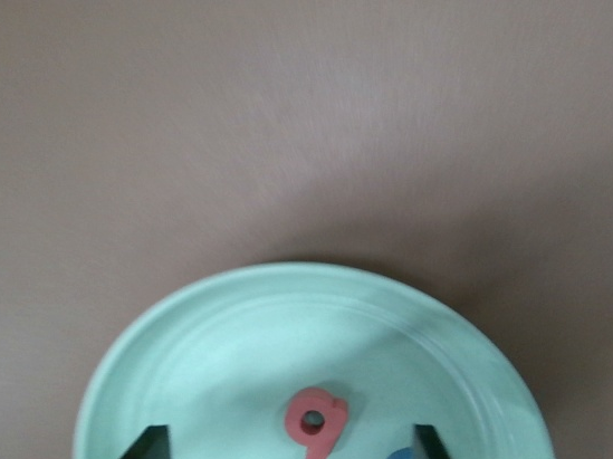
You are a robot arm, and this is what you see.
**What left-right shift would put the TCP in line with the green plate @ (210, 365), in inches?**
Probably 1.5 inches to the left.

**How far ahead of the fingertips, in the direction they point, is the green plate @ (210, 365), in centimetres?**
2.5 centimetres.

